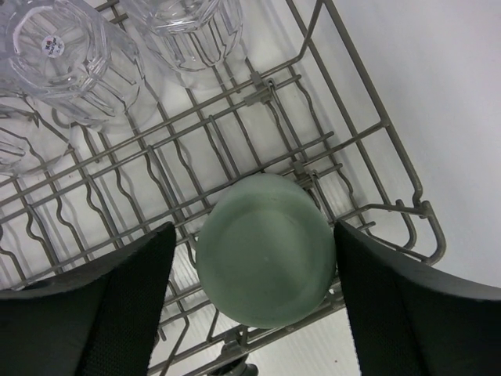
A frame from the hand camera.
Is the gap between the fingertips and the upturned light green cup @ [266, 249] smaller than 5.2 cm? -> yes
